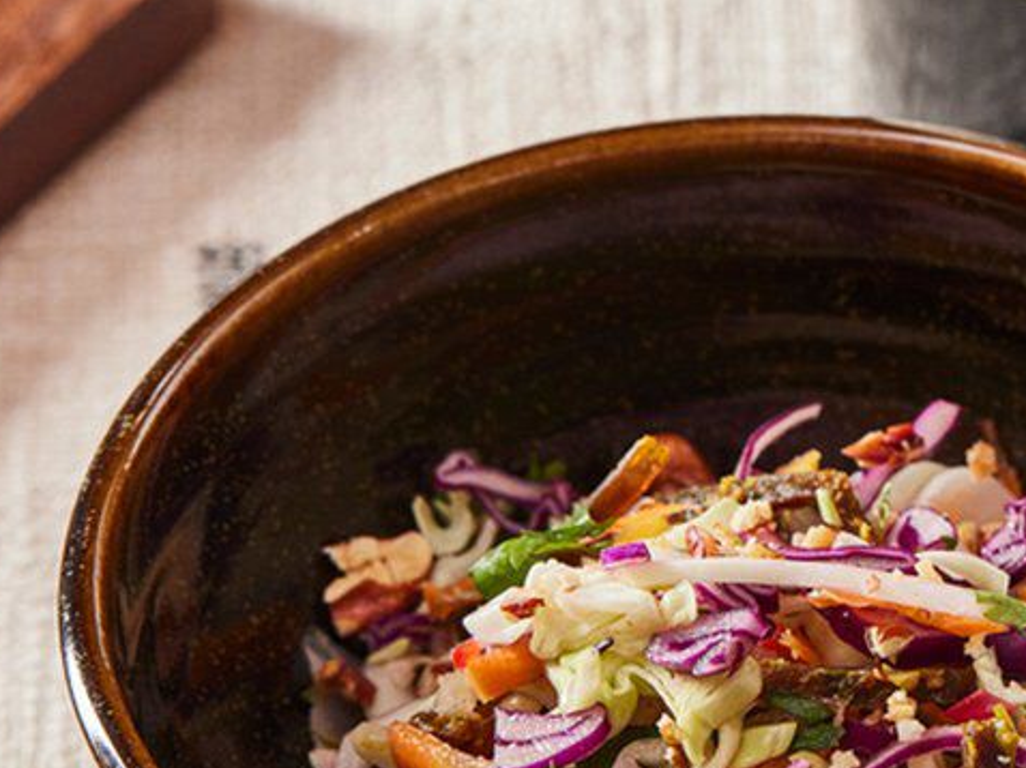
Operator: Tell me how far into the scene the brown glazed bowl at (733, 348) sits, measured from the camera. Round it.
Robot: The camera is separated from the brown glazed bowl at (733, 348) by 56cm.
